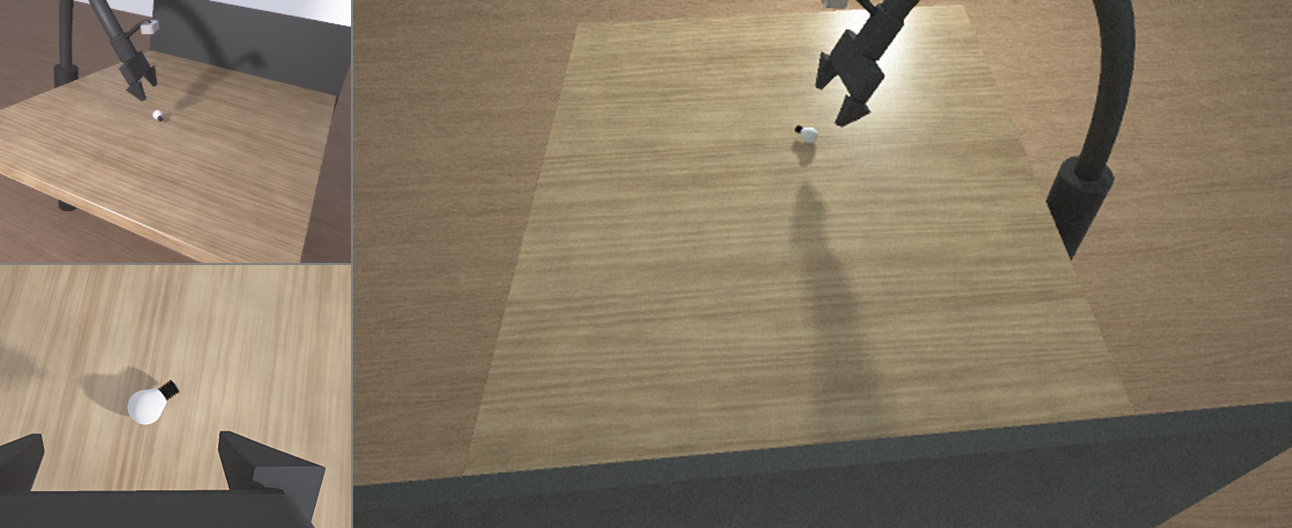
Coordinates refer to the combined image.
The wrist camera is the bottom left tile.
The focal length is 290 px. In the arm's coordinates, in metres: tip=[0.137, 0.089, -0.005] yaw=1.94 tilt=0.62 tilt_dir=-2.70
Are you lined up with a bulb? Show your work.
Bulb: at (150, 402)
Where the gripper would land if it went straight down: (139, 445)
Offset right in the picture ~ 0.011 m
Offset up in the picture ~ 0.032 m
Picture right, in the arm's axes = (cos(yaw), sin(yaw)) = (cos(1.94), sin(1.94)) = (-0.361, 0.933)
Picture up, in the arm's axes = (-sin(yaw), cos(yaw)) = (-0.933, -0.361)
Move = offset right * picture right + offset up * picture up = 0.011 * (-0.361, 0.933) + 0.032 * (-0.933, -0.361) = (-0.034, -0.001) m
Target = tip + move = (0.137, 0.089) + (-0.034, -0.001) = (0.103, 0.088) m
Distance to move = sqrt((-0.034)**2 + (-0.001)**2) = 0.034 m
Lined up (within 0.02 m)? 0.034 >= 0.02, so no
